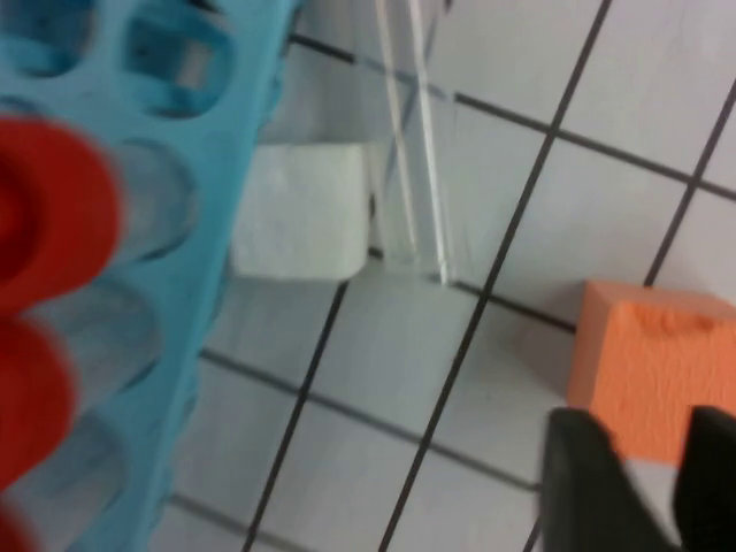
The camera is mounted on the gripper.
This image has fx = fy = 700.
Work out how far the white cube at <300, 225> is from the camera's viewpoint.
approx. 20.3 centimetres
dist the white cube at <300, 225> to the spot at <515, 225>?
approx. 7.0 centimetres
Quick one: depth of the spot at <515, 225>?
approx. 22.5 centimetres
